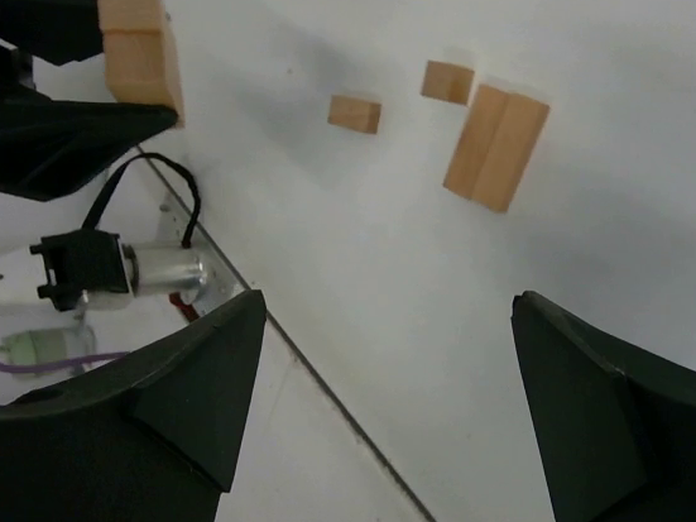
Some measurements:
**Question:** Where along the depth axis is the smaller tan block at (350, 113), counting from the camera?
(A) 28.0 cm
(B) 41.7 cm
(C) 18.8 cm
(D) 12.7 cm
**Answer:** (B)

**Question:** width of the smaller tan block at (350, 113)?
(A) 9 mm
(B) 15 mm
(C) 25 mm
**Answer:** (C)

